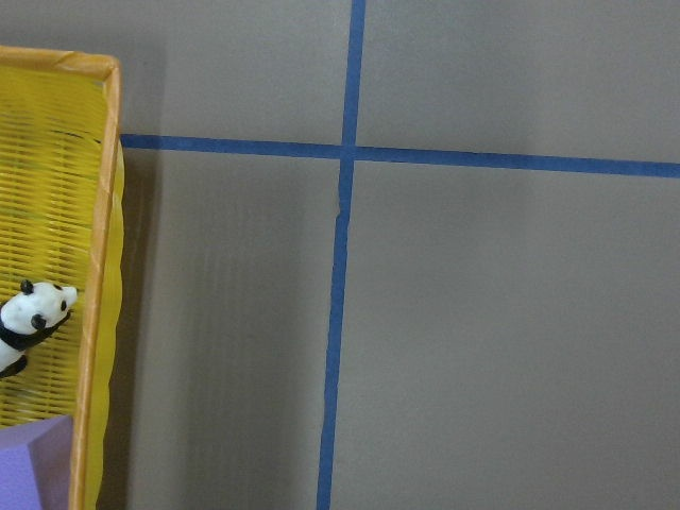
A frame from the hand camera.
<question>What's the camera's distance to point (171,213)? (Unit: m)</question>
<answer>0.359</answer>
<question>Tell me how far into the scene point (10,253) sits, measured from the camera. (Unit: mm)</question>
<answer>360</answer>
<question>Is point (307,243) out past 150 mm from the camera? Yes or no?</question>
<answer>Yes</answer>
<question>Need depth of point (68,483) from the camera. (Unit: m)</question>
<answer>0.334</answer>
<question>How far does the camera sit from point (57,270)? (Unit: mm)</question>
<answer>358</answer>
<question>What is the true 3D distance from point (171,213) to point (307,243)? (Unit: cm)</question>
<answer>10.2</answer>
